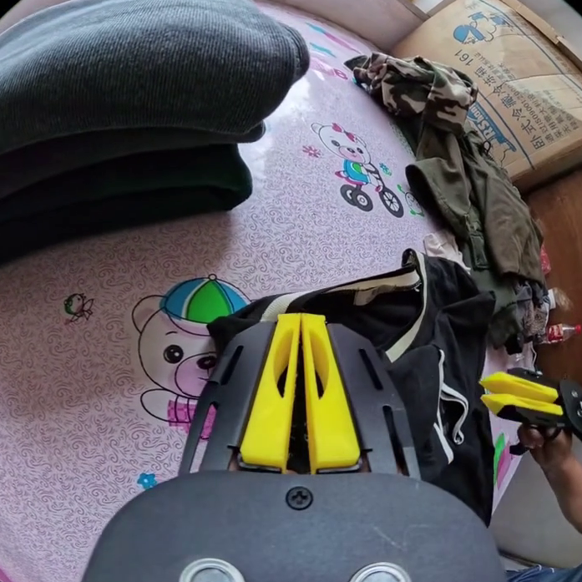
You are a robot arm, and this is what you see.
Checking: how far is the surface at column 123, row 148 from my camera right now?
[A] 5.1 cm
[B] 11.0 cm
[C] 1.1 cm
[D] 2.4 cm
B
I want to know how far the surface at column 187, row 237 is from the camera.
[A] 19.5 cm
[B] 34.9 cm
A
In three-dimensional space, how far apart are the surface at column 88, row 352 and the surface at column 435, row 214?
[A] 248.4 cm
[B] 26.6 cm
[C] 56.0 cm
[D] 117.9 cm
C
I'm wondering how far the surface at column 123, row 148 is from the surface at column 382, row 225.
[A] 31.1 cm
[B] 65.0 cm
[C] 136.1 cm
A
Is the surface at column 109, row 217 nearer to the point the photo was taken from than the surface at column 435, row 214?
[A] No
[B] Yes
B
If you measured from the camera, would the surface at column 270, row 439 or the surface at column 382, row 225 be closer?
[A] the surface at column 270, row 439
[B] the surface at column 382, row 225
A
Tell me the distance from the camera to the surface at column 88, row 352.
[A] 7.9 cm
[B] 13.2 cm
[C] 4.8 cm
B
